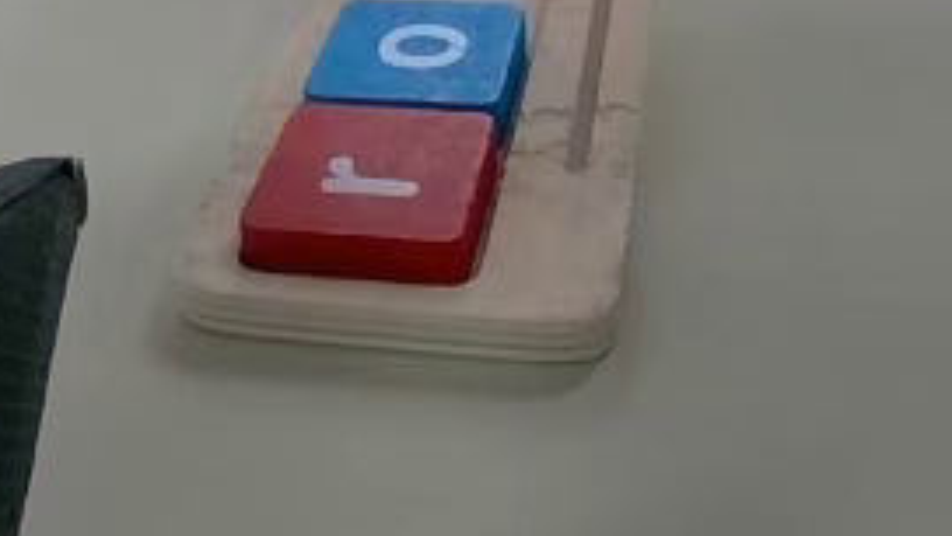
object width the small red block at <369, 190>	3.2 centimetres.
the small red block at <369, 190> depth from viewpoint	18.5 centimetres.
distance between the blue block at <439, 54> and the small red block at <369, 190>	3.4 centimetres.
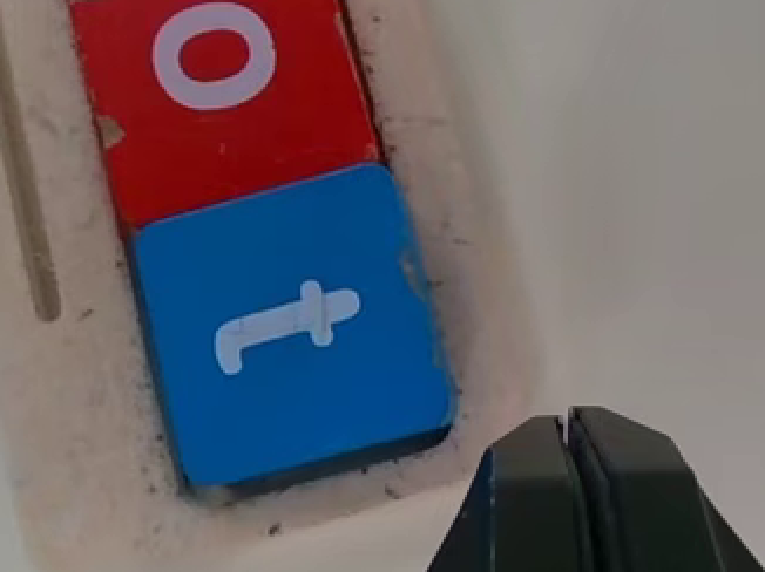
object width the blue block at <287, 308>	3.2 centimetres.
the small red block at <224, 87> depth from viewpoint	11.2 centimetres.
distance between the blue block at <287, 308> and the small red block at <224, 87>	2.9 centimetres.
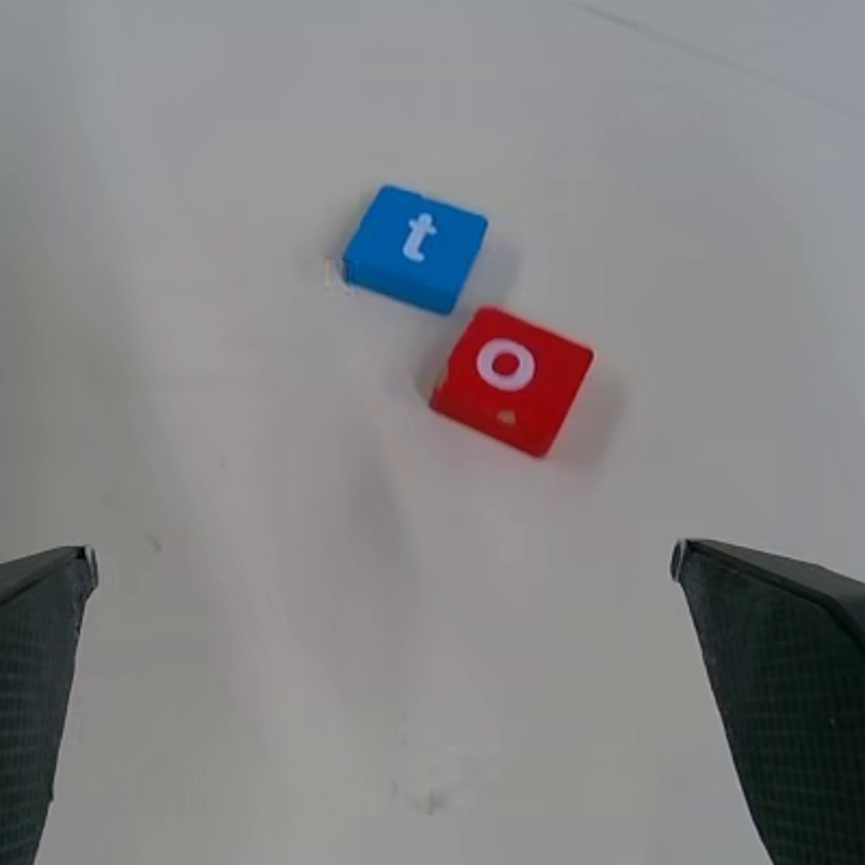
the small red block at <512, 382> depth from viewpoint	20.3 centimetres.
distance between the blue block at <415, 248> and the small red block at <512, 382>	4.6 centimetres.
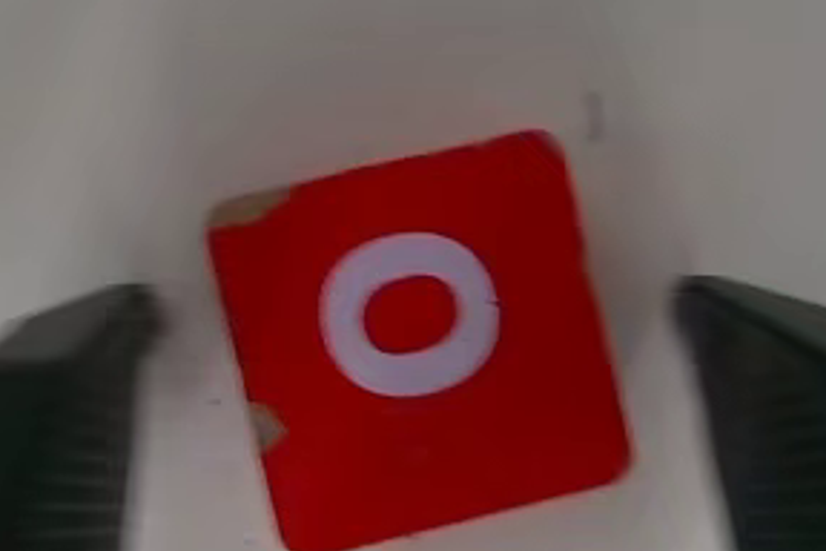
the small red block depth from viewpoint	9.9 centimetres.
